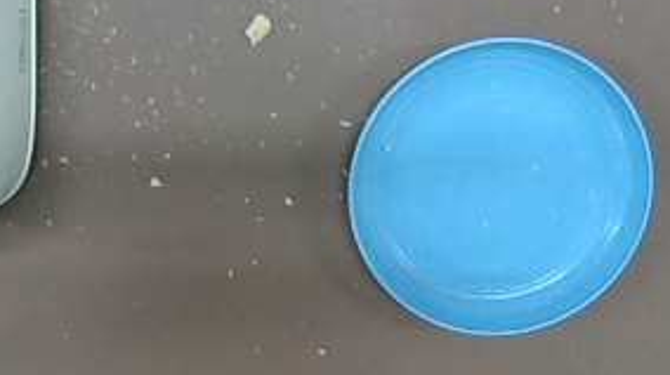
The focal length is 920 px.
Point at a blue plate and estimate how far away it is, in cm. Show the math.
Position in the image: (501, 189)
Opposite edges: (350, 186), (652, 186)
Size in pixels = 652 − 350 = 302 px
Physical size ≈ 19.8 cm
Depth = focal length × physical size / size in pixels = 920 × 19.8 / 302 = 60.3 cm
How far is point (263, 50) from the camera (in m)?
0.59
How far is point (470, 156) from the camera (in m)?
0.60
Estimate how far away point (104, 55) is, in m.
0.59
